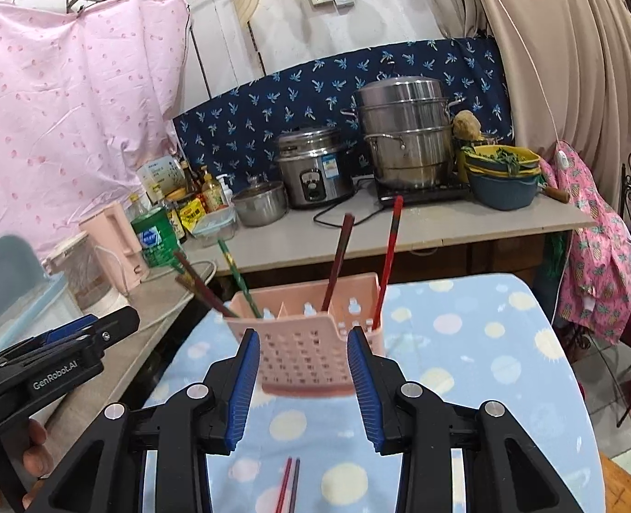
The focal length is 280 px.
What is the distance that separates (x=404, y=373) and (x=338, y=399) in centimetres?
9.8

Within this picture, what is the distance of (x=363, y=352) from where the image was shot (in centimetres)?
10.1

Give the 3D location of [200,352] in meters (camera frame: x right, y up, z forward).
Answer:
(-0.220, -0.184, 0.495)

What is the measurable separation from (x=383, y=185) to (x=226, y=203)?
2.070 ft

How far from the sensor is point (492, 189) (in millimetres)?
633

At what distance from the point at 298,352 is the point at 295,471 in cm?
15.0

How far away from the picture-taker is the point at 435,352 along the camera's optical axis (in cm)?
37.1

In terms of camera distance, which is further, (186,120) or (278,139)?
(186,120)

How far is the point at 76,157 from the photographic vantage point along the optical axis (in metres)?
0.613

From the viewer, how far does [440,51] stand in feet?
2.685

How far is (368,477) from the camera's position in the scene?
23.8 cm

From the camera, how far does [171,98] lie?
1.033 m

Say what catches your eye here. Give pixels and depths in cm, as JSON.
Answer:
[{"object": "dotted cloth", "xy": [463, 363], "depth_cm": 33.8}]

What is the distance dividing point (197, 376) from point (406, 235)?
0.536m

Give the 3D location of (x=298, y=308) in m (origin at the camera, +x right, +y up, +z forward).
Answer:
(-0.023, -0.068, 0.370)

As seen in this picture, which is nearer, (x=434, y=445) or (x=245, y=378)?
(x=434, y=445)

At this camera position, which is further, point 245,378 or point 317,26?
point 317,26

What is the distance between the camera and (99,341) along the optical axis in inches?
4.87
